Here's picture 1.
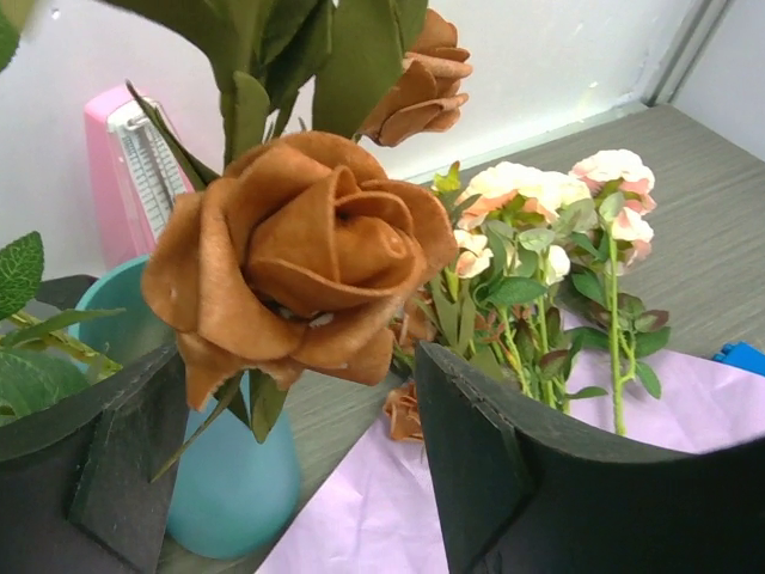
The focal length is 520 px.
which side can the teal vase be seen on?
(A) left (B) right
A

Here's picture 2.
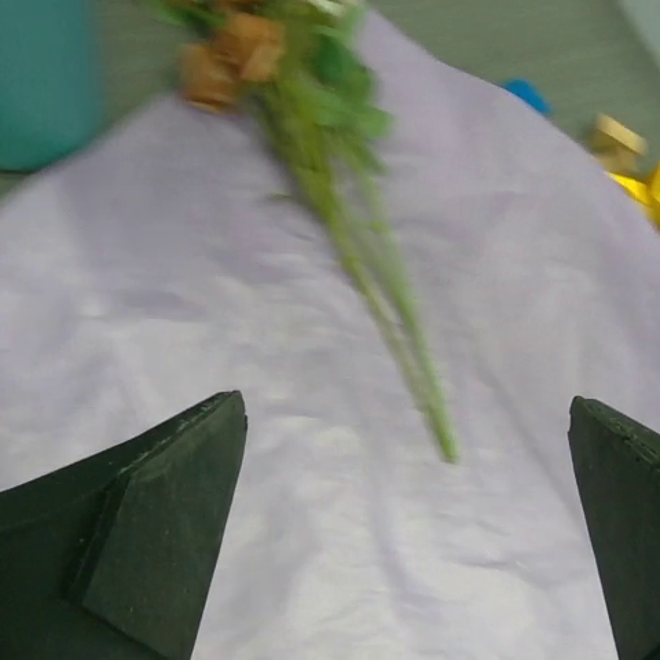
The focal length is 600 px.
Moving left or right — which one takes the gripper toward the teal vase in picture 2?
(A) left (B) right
A

